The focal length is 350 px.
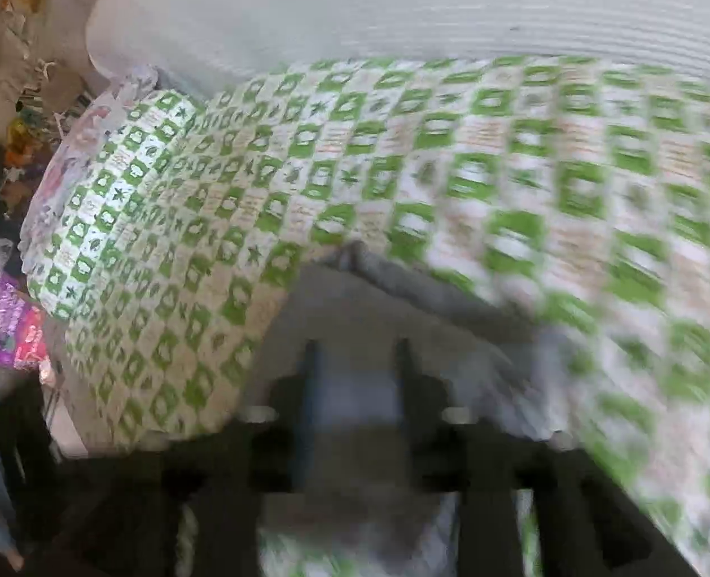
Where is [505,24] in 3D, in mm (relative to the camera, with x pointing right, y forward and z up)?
(156, 254, 267)

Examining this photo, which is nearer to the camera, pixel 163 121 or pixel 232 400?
pixel 232 400

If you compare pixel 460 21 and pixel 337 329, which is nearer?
pixel 337 329

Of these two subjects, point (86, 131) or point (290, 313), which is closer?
point (290, 313)

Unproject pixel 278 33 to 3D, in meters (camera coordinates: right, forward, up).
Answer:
(-0.107, 0.374, 0.347)

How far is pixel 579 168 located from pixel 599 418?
0.159 metres

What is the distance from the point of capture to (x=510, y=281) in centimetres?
18.6

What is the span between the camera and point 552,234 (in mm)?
184

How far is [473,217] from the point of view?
21.9 cm

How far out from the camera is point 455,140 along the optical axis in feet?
0.828

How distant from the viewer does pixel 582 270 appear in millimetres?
167

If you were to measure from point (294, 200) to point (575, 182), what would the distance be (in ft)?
0.829

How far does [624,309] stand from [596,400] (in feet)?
0.164

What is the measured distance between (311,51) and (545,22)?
1.003ft

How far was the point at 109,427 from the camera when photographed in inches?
12.88

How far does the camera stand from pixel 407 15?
29.4 cm

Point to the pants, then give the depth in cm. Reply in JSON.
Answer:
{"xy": [359, 309], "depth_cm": 20.9}

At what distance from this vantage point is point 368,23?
321 millimetres
